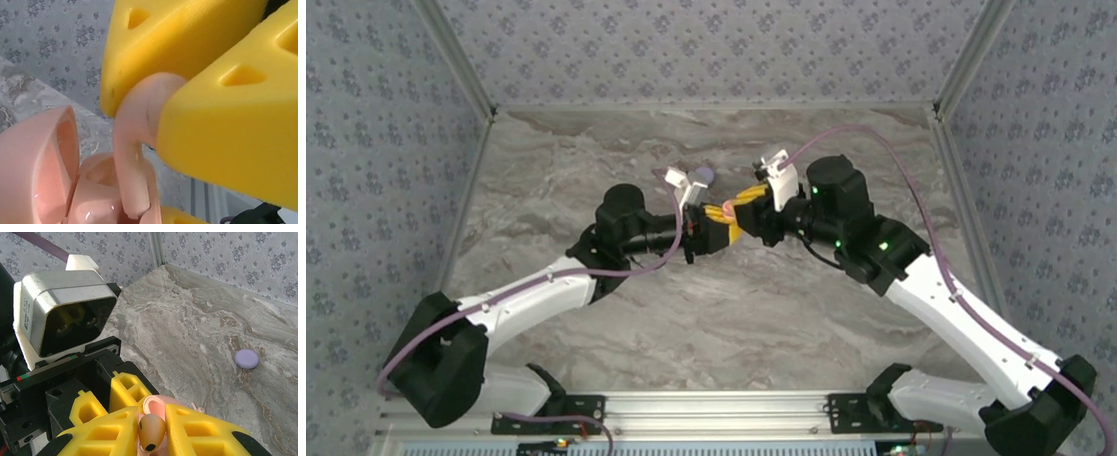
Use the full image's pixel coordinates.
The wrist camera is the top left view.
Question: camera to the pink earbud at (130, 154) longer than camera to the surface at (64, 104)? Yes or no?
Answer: No

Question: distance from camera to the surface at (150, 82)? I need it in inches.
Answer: 2.5

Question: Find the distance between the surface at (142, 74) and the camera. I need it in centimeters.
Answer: 7.2

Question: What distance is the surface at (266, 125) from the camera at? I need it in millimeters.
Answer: 55

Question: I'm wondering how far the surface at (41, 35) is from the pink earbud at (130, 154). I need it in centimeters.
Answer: 66.3

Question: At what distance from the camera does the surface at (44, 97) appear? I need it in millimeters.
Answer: 596

